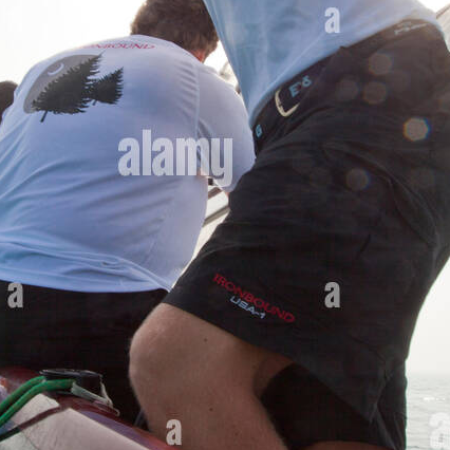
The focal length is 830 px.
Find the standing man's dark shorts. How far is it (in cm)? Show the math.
Pixel: (347, 231)
Edge pixels: (289, 448), (404, 20)
Apparent size = √((404 − 289)² + (448 − 20)²) = 443 px
Actual size ≈ 56.8 cm
Distance = focal length × actual size / apparent size = 830 × 56.8 / 443 = 106.4 cm
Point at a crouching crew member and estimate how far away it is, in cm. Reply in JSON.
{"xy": [94, 197], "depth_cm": 158.4}
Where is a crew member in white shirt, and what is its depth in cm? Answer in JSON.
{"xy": [319, 150], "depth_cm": 108.4}
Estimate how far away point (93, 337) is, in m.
1.500
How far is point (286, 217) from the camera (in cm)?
104.2
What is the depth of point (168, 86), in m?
1.668
